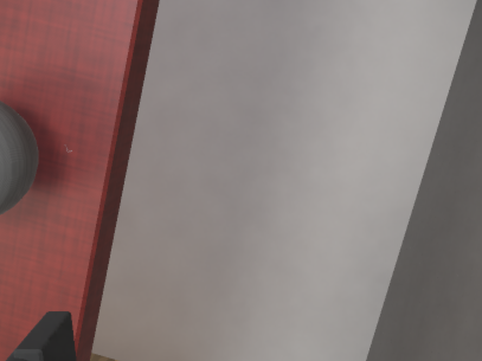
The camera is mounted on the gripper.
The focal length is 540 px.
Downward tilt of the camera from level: 72°
